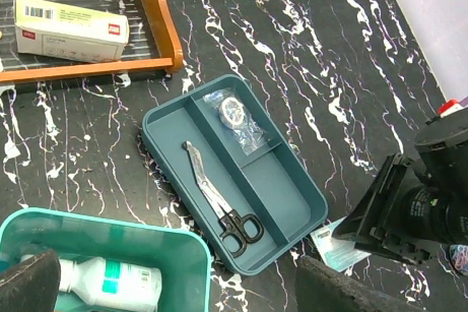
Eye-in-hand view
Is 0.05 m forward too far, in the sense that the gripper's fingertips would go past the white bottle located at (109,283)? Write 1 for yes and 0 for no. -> 0
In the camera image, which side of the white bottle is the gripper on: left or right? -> right
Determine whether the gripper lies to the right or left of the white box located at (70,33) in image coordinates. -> right
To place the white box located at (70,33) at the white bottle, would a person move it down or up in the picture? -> down
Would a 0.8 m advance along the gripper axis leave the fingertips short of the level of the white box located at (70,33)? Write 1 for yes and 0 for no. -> 0
